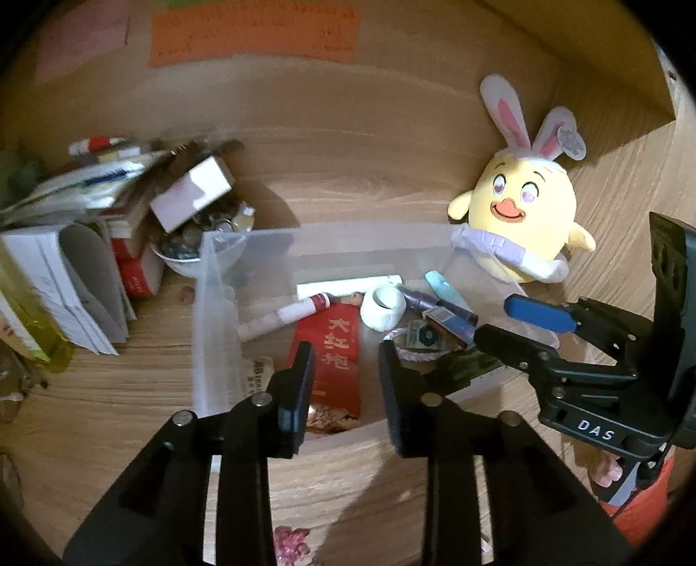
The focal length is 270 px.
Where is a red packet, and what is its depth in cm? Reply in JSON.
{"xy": [332, 329], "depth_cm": 22.5}
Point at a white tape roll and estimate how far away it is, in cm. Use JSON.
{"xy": [383, 307], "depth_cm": 23.4}
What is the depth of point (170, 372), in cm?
17.5
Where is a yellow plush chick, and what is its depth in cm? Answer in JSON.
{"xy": [523, 197], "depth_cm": 25.1}
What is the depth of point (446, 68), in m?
0.222
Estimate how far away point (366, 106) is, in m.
0.244
